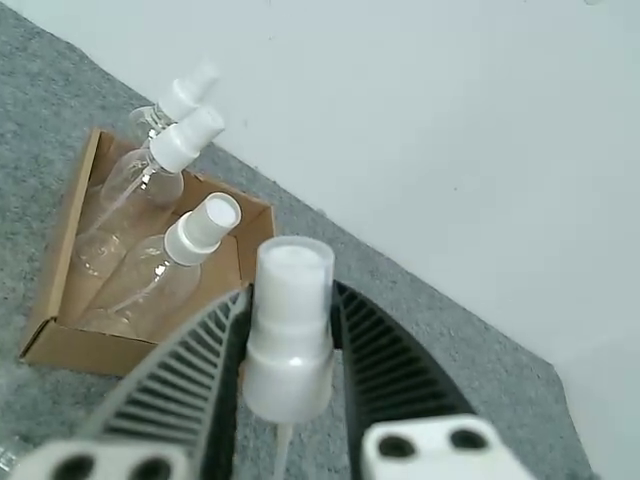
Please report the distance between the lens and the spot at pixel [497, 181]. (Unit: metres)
0.511 m
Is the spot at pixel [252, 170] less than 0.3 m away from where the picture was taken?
No
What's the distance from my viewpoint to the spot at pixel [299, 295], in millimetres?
121 mm
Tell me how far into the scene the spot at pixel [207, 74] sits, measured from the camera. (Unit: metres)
0.288 m
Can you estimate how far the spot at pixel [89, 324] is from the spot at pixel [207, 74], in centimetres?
16.7 cm
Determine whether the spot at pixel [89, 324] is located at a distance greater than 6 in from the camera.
Yes
